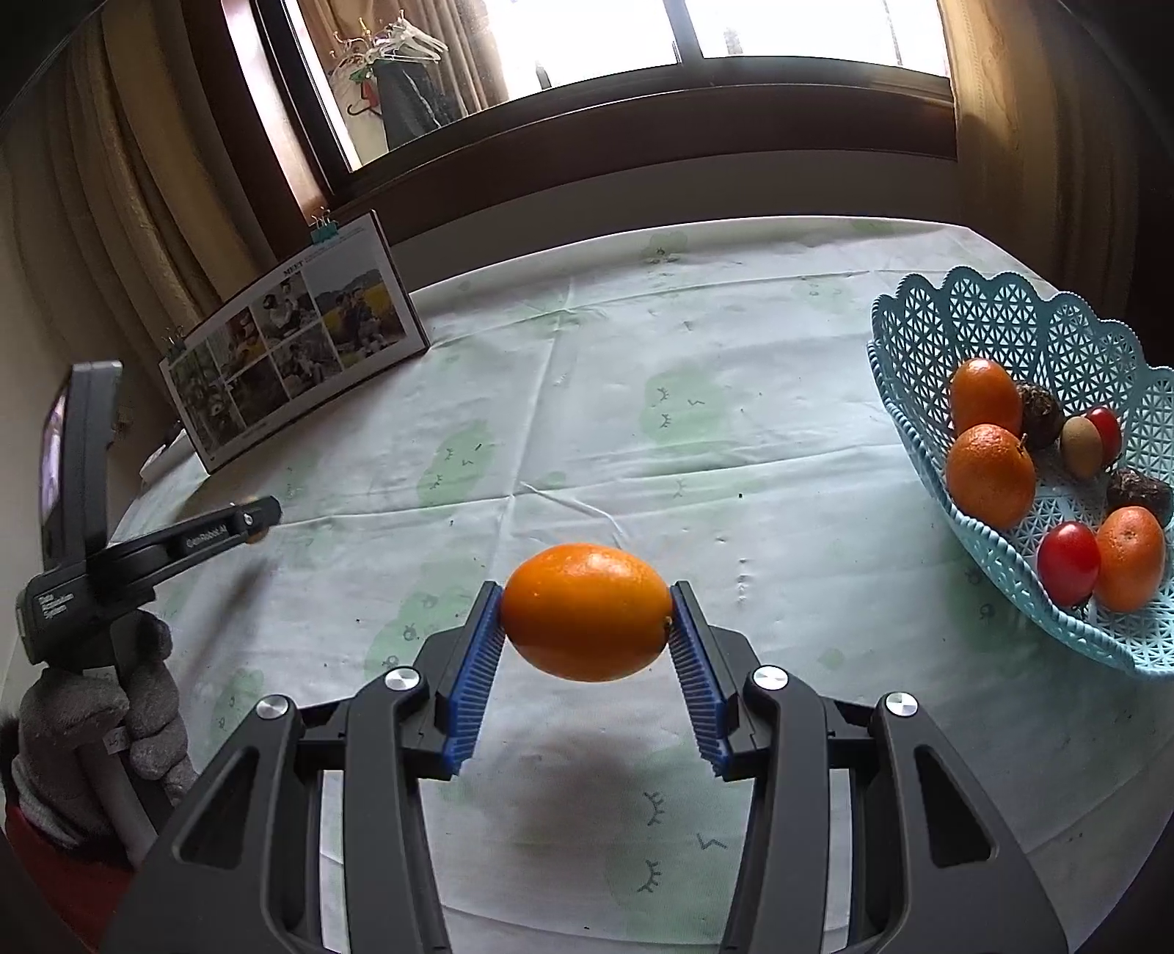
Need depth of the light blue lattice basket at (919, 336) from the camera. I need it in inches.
6.1
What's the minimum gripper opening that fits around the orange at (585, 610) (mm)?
41
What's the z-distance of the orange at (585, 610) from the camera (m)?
0.100
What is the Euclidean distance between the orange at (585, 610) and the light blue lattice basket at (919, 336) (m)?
0.187
